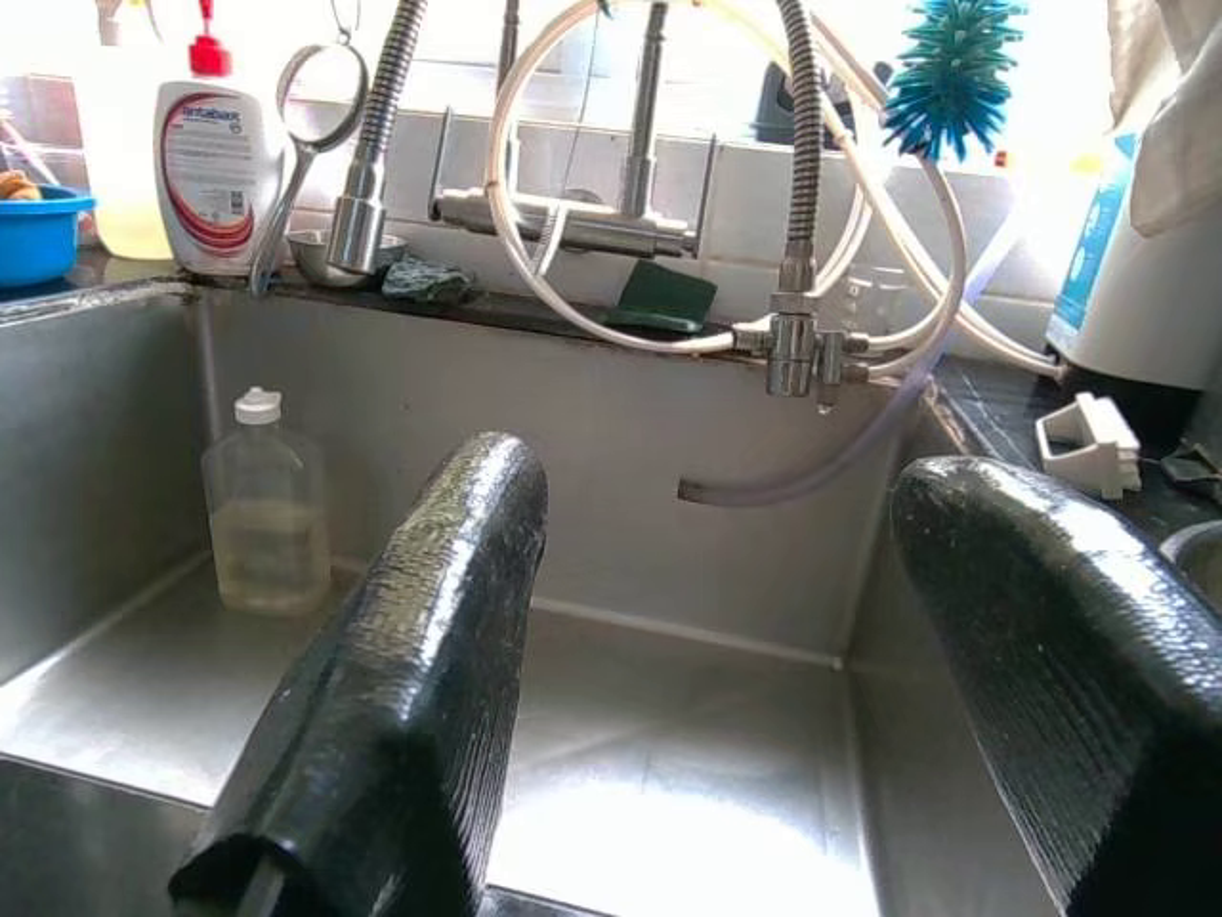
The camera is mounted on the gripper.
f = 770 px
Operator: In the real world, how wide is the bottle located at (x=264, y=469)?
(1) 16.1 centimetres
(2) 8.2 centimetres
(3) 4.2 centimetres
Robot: 2
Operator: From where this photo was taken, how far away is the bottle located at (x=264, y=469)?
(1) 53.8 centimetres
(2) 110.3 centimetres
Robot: 1
